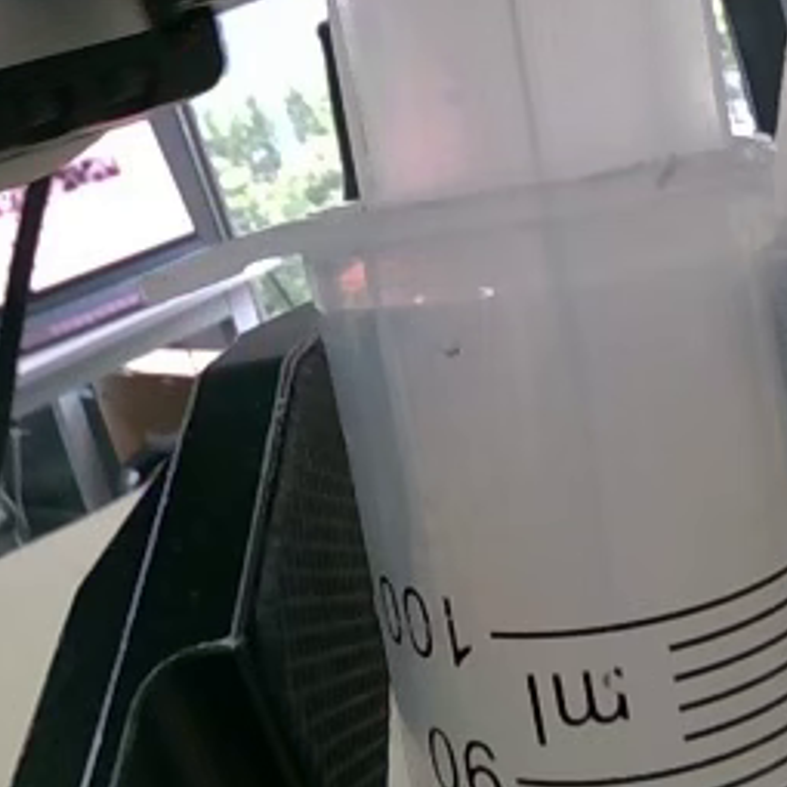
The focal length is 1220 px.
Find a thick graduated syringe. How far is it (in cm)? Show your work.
Pixel: (563, 341)
Edges: (317, 276), (773, 219)
Size in pixels = √((773 - 317)² + (276 - 219)²) = 460 px
True size ≈ 3.0 cm
Depth = focal length × true size / size in pixels = 1220 × 3.0 / 460 = 8.0 cm
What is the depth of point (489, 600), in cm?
8.0
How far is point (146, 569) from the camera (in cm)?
6.8
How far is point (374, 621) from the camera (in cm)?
8.6
